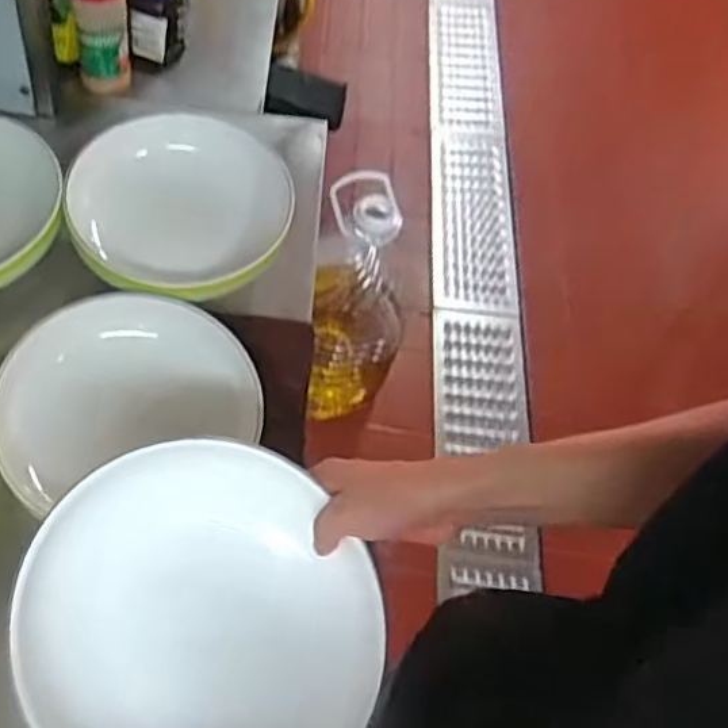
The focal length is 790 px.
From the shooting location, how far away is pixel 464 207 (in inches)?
78.59

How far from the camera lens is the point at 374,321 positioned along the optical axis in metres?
1.490

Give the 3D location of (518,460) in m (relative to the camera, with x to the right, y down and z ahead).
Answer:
(0.089, 0.059, 0.524)

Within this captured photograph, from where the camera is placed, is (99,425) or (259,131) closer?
(99,425)

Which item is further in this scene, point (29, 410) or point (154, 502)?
point (29, 410)

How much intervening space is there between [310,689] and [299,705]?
0.013 metres

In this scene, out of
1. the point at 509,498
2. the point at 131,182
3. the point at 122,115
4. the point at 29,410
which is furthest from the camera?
the point at 122,115

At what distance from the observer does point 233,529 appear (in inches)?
21.81

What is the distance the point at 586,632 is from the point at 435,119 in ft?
5.782

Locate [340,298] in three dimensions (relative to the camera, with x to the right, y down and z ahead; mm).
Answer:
(-52, -121, 1463)

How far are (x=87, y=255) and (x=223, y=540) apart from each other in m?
0.359

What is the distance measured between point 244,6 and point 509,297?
36.44 inches

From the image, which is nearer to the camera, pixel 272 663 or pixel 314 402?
pixel 272 663

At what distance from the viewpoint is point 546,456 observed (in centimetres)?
52.4

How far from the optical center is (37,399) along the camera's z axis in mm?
666

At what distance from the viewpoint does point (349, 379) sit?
153.9 cm

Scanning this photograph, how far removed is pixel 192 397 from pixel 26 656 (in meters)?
0.309

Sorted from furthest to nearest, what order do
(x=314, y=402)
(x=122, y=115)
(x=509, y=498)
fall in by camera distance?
(x=314, y=402) → (x=122, y=115) → (x=509, y=498)

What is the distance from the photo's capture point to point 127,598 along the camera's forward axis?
1.716ft

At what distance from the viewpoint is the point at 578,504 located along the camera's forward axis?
52.7 centimetres

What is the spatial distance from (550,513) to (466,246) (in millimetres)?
1432

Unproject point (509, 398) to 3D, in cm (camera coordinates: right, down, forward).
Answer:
(28.0, 6.9, 174.6)

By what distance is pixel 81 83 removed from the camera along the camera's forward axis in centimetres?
95.9
